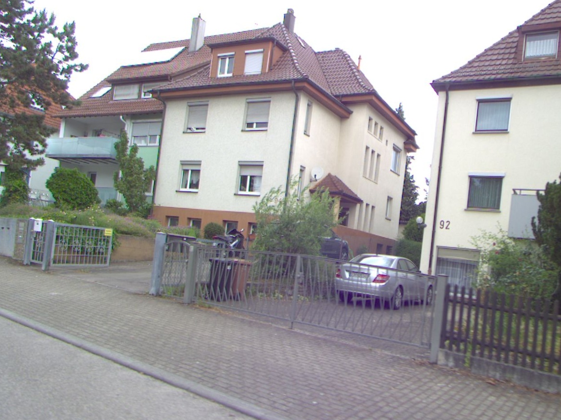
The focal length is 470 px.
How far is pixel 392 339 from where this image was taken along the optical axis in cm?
716

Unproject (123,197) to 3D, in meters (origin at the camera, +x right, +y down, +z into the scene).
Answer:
(-8.97, -0.61, 28.94)

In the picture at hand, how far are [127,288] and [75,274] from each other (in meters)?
2.55

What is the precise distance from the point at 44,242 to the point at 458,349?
11416 millimetres

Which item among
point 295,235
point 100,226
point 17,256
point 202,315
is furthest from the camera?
point 100,226

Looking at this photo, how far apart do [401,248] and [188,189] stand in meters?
10.9

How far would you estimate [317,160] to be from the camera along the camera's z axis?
22.7 meters

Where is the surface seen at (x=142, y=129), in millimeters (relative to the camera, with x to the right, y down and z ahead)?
(-7777, -4393, 28819)

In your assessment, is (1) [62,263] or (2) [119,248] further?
(2) [119,248]

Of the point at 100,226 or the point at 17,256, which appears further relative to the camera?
the point at 100,226

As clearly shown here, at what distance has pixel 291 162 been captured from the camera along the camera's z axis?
21008 millimetres

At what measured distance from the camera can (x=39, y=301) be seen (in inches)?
343

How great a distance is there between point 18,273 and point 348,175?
15.5 meters

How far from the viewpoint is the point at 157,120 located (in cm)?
2795

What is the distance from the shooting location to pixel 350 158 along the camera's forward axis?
78.2 feet

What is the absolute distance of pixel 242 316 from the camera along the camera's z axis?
29.3 feet

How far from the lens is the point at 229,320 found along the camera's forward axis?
329 inches

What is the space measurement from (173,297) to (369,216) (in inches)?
640

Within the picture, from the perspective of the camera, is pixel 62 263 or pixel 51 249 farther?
pixel 62 263

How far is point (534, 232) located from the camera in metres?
12.1

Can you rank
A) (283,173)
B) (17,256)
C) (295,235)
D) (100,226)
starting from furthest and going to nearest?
1. (283,173)
2. (100,226)
3. (17,256)
4. (295,235)

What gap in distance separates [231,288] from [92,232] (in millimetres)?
6205

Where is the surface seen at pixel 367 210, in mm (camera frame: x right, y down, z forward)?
(4626, 26, 24659)
